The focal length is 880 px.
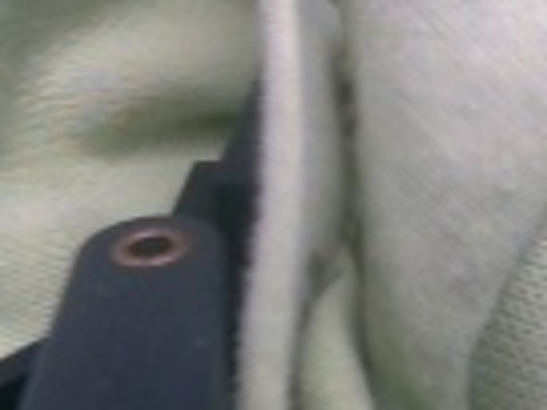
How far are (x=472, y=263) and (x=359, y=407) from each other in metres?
0.017

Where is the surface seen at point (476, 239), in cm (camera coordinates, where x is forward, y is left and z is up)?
(7.4, -1.8, -0.3)

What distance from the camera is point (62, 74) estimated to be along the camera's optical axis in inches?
5.33

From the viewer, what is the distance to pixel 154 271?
0.080 metres

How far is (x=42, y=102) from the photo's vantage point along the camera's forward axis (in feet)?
0.443

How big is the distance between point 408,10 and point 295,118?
0.015 m

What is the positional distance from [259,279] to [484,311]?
0.065ft

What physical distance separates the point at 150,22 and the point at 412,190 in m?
0.071

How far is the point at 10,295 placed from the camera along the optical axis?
12.7 cm

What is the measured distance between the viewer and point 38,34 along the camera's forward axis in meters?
0.134

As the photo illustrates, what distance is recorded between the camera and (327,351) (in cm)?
8.0

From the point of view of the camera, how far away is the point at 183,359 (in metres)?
0.068

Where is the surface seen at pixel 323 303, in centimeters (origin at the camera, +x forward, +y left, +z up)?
(8.2, -0.5, -0.9)

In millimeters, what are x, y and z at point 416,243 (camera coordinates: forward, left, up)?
(78, -13, -3)

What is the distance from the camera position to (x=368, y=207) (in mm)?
83

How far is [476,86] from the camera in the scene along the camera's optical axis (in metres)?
0.076
